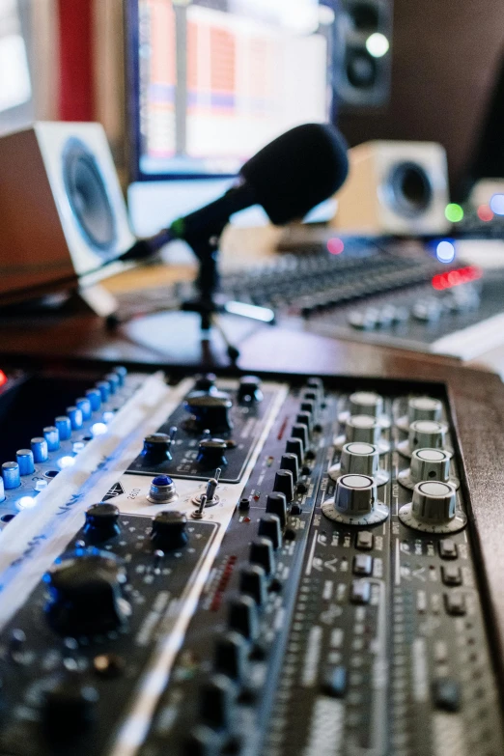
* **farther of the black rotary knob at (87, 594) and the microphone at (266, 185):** the microphone
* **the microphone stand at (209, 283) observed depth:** 87.0 centimeters
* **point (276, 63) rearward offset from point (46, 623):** 61.5 centimeters
